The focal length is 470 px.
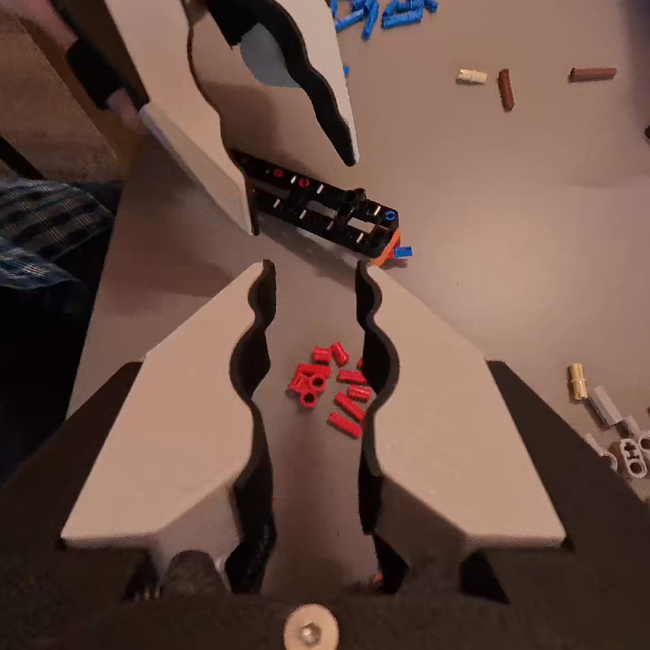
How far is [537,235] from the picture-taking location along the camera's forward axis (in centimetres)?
23.4

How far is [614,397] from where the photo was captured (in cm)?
21.0

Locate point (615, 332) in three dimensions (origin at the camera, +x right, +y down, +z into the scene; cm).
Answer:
(13.5, 0.3, 21.8)

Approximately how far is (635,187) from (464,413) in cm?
22.3

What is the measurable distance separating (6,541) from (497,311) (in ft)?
0.681

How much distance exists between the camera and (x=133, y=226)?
0.246 m

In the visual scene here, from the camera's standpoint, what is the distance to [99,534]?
6.3 cm

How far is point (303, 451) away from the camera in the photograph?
21.0cm

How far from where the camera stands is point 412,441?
77mm

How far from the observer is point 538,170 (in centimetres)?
24.5

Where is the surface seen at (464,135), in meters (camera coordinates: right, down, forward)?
(0.076, -0.104, 0.253)

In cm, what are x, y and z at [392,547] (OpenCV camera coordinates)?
(1.1, 3.6, 7.7)

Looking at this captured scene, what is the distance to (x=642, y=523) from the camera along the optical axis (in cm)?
6.6

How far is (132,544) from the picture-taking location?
63 millimetres
